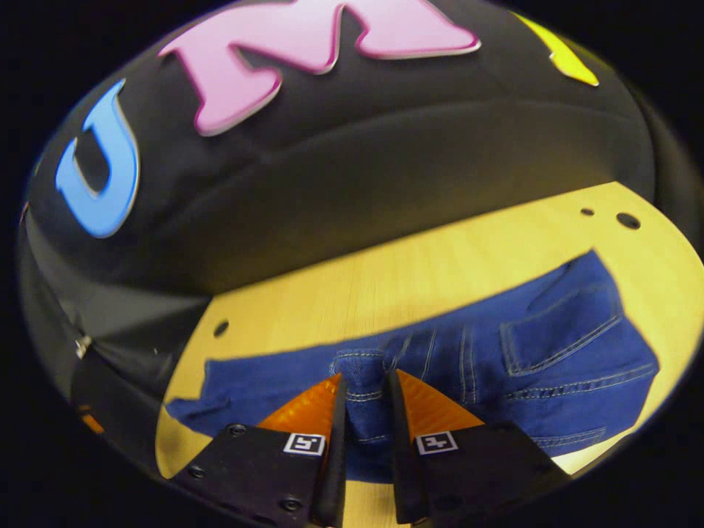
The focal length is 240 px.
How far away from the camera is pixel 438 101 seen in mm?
202

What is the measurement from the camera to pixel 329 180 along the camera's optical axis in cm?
29.7

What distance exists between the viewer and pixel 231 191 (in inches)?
11.20

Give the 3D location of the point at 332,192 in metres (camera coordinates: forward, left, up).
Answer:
(0.314, 0.028, 0.113)

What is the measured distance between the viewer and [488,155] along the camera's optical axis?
0.874 ft

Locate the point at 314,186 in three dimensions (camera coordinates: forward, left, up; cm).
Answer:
(30.2, 5.1, 11.9)

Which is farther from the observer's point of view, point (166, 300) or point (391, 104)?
point (166, 300)

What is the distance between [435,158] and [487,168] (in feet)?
0.305

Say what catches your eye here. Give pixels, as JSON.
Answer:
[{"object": "waist", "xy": [360, 396]}]

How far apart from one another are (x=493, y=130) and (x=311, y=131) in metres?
0.240

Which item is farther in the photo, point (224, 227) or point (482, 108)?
point (224, 227)

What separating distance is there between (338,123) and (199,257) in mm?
358

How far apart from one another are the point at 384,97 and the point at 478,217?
0.964ft

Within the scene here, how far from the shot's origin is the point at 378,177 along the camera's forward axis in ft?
0.979

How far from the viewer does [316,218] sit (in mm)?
352

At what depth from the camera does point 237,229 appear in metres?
0.344

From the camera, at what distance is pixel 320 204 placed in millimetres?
330

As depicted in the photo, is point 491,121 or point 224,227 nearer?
point 491,121
